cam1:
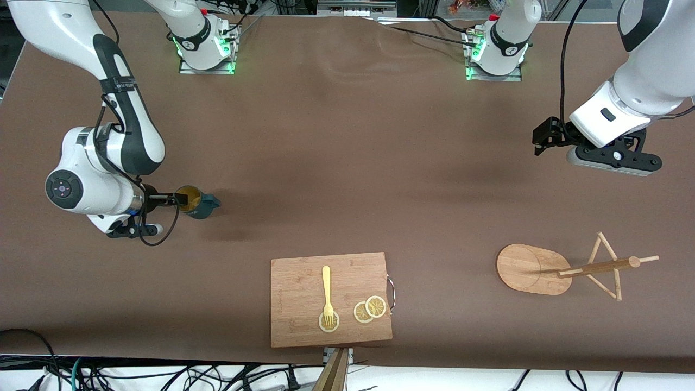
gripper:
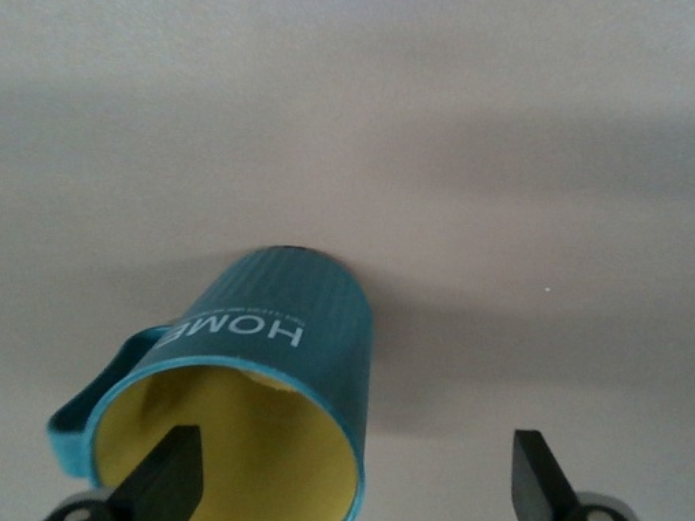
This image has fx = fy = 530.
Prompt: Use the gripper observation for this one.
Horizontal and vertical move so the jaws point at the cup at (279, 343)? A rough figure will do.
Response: left by 3 cm, then up by 3 cm

